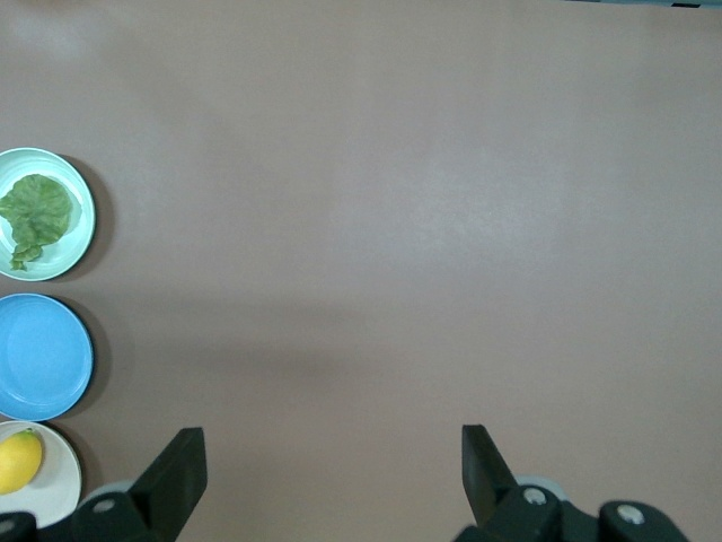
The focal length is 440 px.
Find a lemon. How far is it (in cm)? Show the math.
Location: (20, 451)
Opposite edges: (21, 431), (21, 488)
Size in the image = 488 - 431 = 57 px
True size ~ 8.0 cm
Distance from the camera = focal length * true size / size in the image = 440 * 8.0 / 57 = 61.8 cm
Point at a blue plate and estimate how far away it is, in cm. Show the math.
Location: (46, 349)
Opposite edges: (46, 296), (46, 419)
Size in the image = 419 - 296 = 123 px
True size ~ 19.0 cm
Distance from the camera = focal length * true size / size in the image = 440 * 19.0 / 123 = 68.0 cm
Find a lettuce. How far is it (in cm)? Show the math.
Location: (36, 208)
Opposite edges: (6, 194), (51, 243)
Size in the image = sqrt((51 - 6)**2 + (243 - 194)**2) = 67 px
True size ~ 9.6 cm
Distance from the camera = focal length * true size / size in the image = 440 * 9.6 / 67 = 63.0 cm
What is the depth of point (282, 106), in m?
0.636
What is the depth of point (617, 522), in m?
0.093
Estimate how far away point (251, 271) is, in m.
0.654
